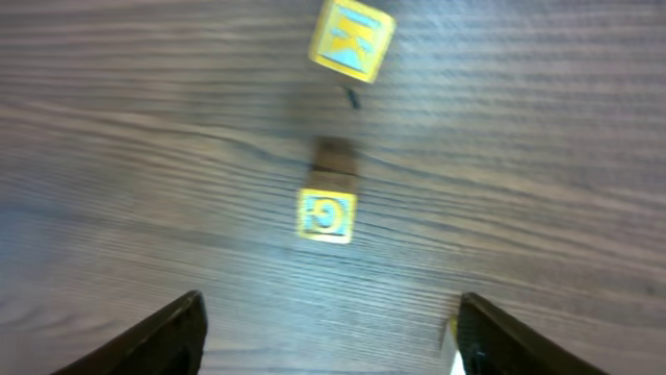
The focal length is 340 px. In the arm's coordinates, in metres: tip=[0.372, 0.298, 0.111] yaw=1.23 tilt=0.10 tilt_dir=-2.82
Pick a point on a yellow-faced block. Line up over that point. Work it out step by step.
Yellow-faced block: pixel (327, 196)
Spot straight below the gripper: (340, 195)
Error right in the picture ≈ -0.007 m
Error up in the picture ≈ 0.000 m
Picture right, in the arm's axes = (cos(yaw), sin(yaw)) = (cos(1.23), sin(1.23)) = (0.334, 0.942)
Picture up, in the arm's axes = (-sin(yaw), cos(yaw)) = (-0.942, 0.334)
Move = error right × picture right + error up × picture up = -0.007 × (0.334, 0.942) + 0.000 × (-0.942, 0.334) = (-0.002, -0.007) m
Target = tip + move = (0.372, 0.298) + (-0.002, -0.007) = (0.370, 0.291) m
Distance to move = √((-0.002)² + (-0.007)²) = 0.007 m
Lined up to begin with (within 0.02 m)? 0.007 < 0.02, so yes
